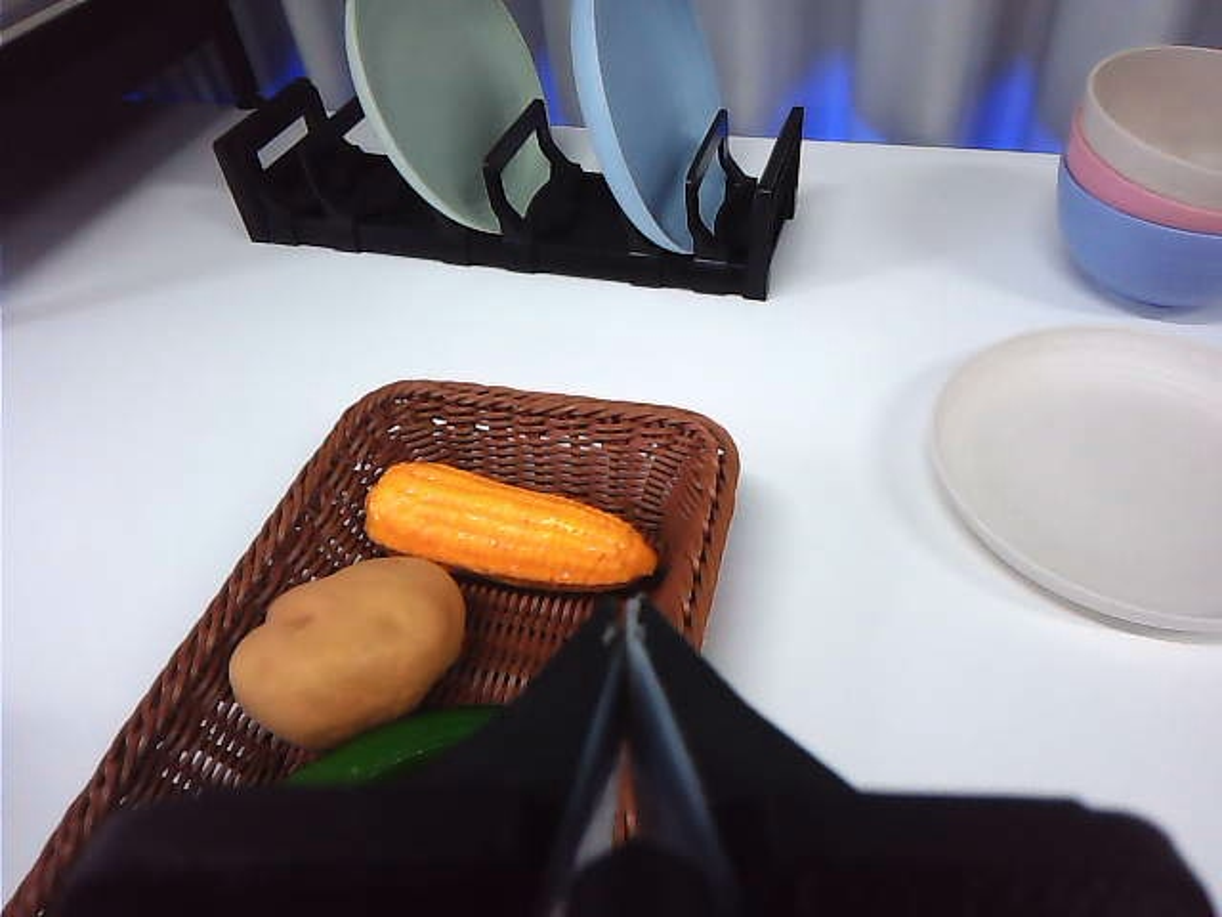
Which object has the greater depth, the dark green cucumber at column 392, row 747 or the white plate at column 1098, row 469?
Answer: the white plate
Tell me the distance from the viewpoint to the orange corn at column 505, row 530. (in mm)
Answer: about 373 mm
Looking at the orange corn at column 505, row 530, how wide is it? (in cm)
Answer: about 4.2 cm
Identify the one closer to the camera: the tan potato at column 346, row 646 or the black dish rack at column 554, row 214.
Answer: the tan potato
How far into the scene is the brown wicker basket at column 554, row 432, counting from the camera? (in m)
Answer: about 0.420 m
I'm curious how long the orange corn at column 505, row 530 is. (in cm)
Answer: about 13.4 cm
